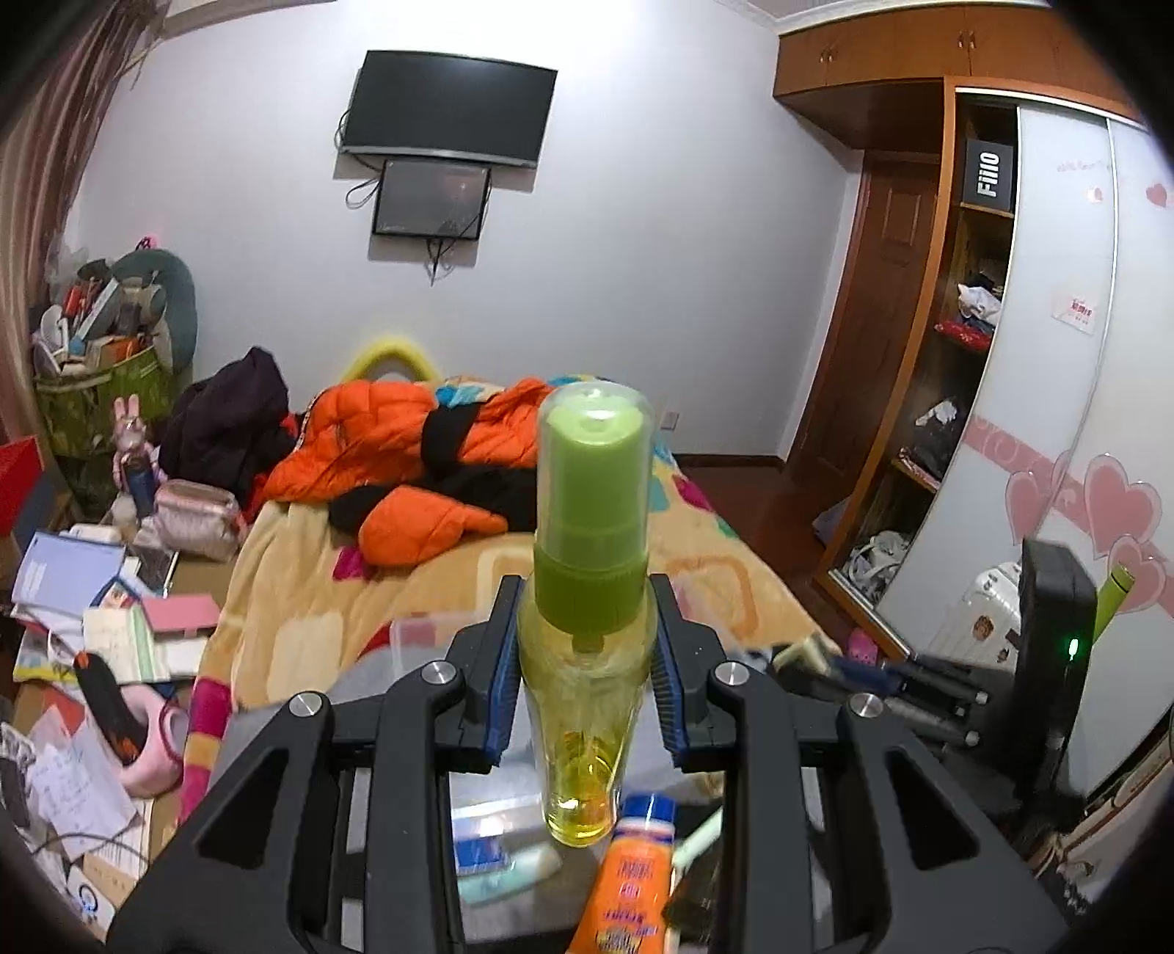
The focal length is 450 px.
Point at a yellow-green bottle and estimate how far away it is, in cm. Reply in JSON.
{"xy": [588, 607], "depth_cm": 8.4}
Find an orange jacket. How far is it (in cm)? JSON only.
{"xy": [365, 428], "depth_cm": 71.9}
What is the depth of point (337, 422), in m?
0.736
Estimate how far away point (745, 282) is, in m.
1.967
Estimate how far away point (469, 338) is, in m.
1.684
